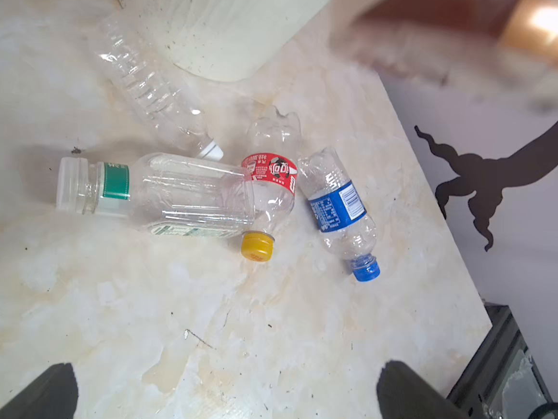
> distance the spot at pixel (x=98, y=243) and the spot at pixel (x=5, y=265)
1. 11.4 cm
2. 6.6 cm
2
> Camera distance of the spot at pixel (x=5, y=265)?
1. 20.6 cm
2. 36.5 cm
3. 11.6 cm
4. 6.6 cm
1
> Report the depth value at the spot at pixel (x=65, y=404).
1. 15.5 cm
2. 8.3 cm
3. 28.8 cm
2
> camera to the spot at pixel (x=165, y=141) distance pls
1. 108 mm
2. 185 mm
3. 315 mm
3
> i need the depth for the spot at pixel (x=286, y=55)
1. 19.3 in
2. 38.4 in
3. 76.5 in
1
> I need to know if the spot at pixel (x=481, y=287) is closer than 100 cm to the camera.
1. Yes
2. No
1
